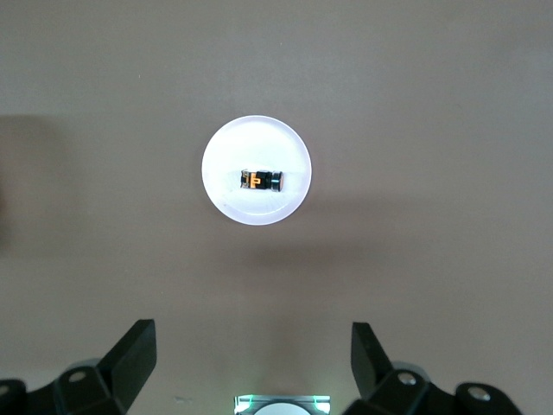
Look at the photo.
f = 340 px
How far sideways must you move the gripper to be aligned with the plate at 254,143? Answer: 26 mm to the left
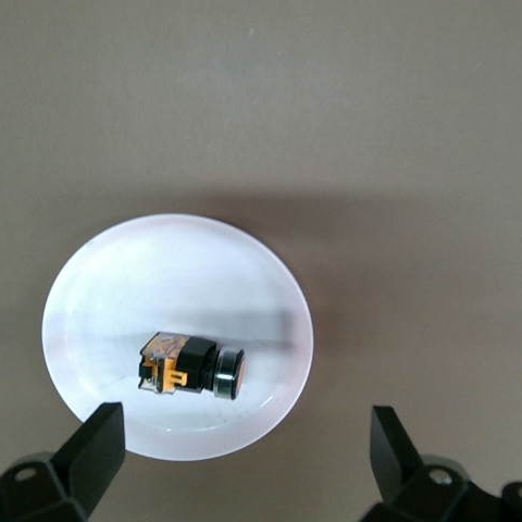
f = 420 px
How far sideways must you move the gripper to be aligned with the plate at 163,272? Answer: 67 mm to the left
